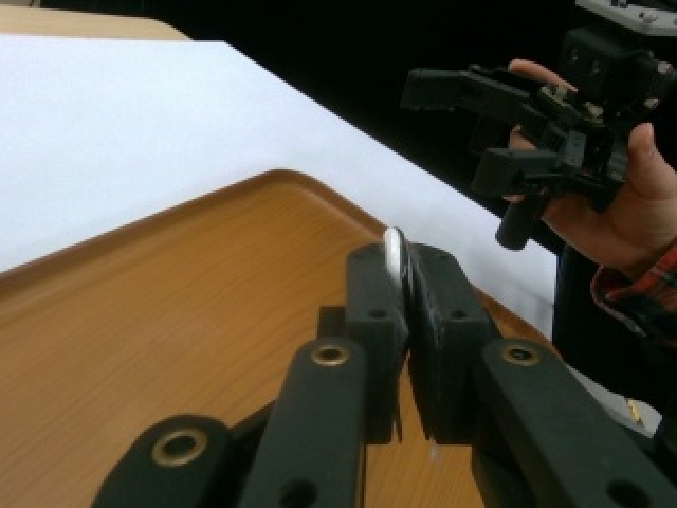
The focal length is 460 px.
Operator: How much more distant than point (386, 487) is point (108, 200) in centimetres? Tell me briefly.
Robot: How much farther point (108, 200) is than point (386, 487) from the camera: 7.2 cm.
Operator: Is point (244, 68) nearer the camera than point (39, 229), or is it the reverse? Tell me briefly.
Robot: Of point (244, 68) and point (39, 229), nearest the camera position is point (39, 229).
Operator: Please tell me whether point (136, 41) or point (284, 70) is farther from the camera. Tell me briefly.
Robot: Comparing how far point (136, 41) and point (284, 70) are from the camera, the farther is point (284, 70).
